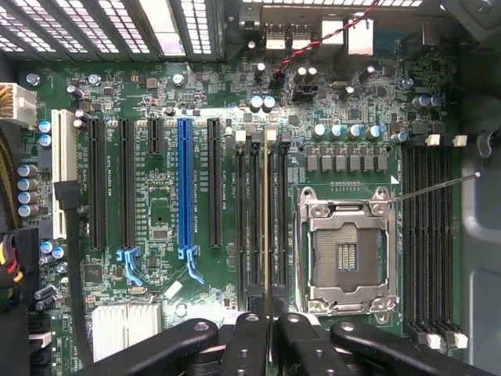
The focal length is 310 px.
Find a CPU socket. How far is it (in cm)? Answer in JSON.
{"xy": [350, 234], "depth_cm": 22.7}
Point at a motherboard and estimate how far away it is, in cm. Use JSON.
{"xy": [239, 191], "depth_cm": 22.4}
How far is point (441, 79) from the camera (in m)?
0.24
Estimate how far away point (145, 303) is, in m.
0.22
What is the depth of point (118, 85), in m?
0.22
